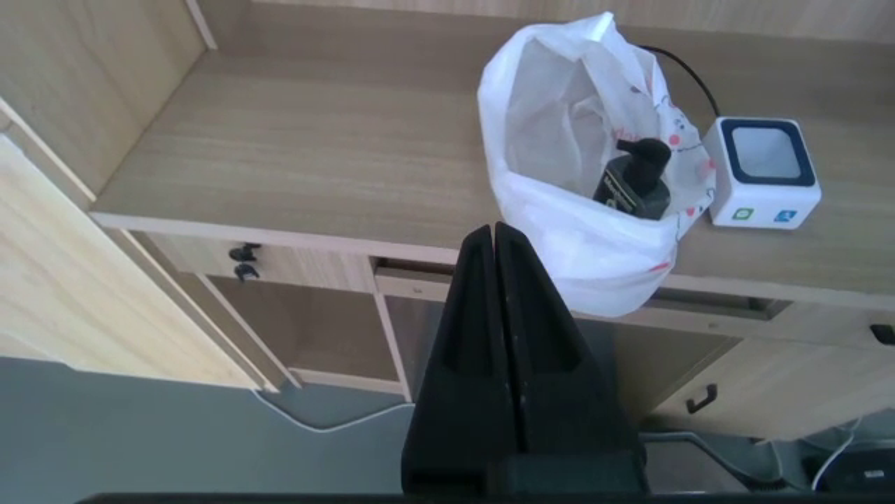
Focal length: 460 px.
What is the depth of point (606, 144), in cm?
57.9
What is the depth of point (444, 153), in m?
0.576
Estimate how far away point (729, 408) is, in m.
0.848
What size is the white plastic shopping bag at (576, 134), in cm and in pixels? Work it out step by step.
Physical span ≈ 32.8 cm
Edges: (517, 31), (662, 282)
Span in pixels = √((662 − 517)² + (282 − 31)²) = 290 px
